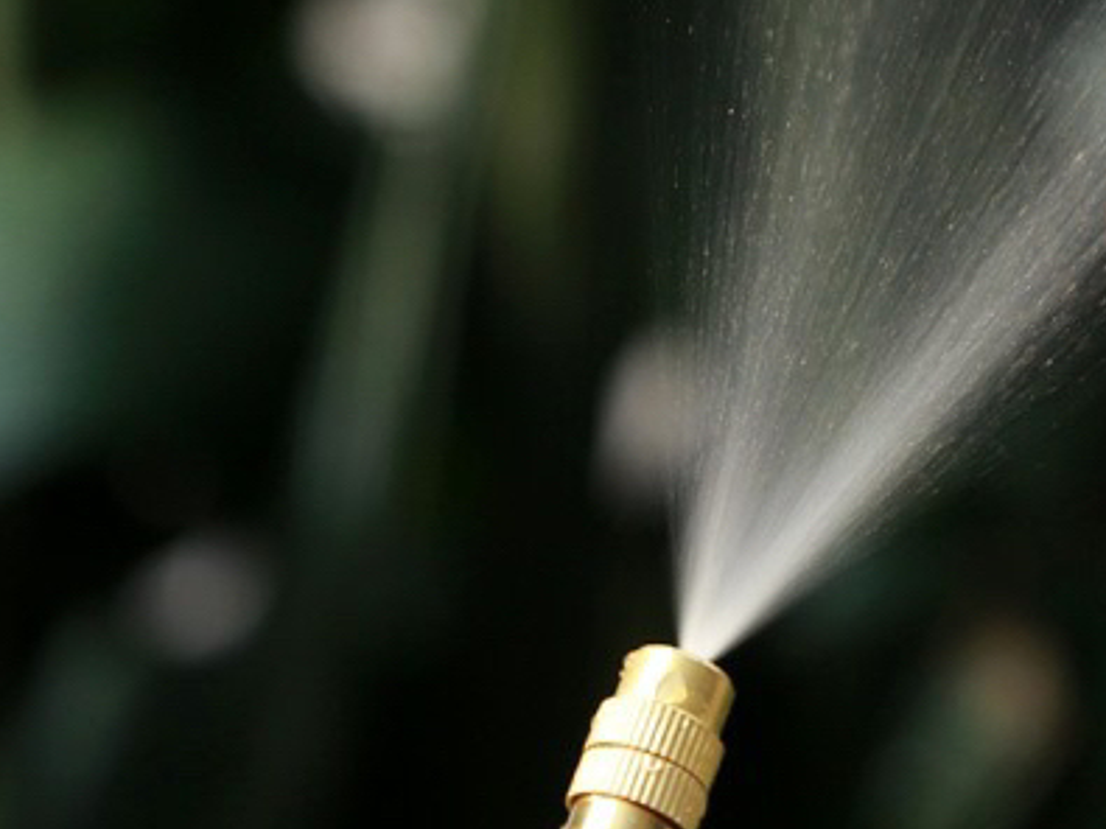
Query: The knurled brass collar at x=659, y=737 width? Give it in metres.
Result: 0.011 m
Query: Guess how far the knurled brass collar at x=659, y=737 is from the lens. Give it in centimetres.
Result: 33.6 cm
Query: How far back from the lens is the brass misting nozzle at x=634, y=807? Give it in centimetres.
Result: 33.6 cm
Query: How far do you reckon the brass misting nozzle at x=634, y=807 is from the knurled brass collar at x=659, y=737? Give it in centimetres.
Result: 0.6 cm
